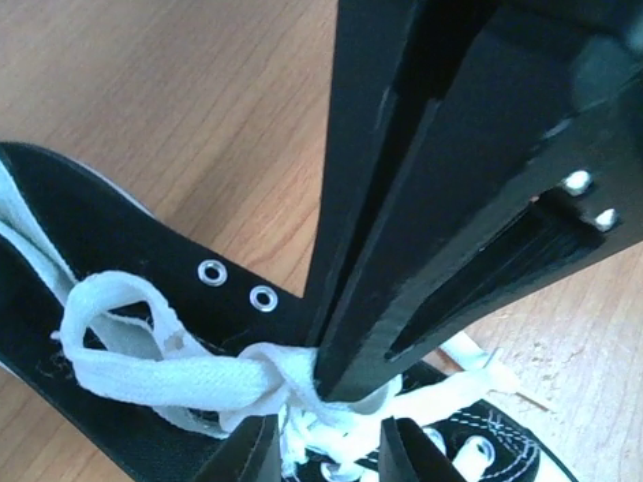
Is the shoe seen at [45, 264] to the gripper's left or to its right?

Left.

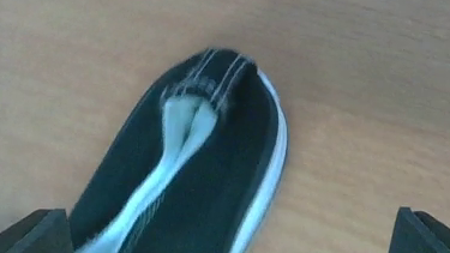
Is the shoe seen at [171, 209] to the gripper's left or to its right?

Left.

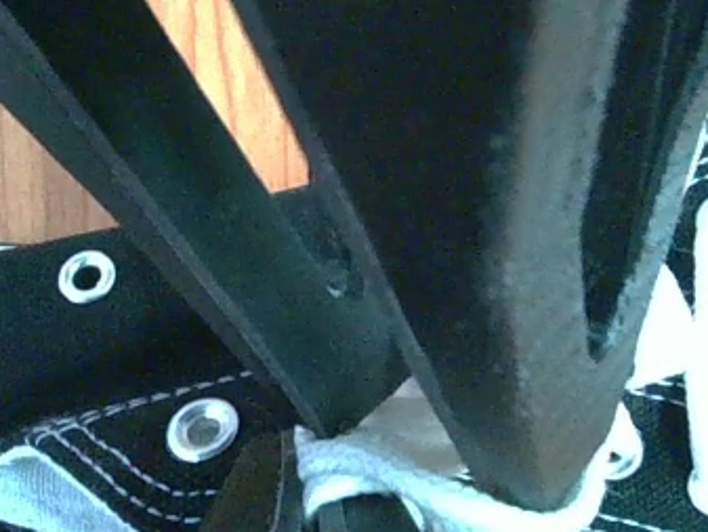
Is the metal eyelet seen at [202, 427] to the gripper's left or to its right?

Left.

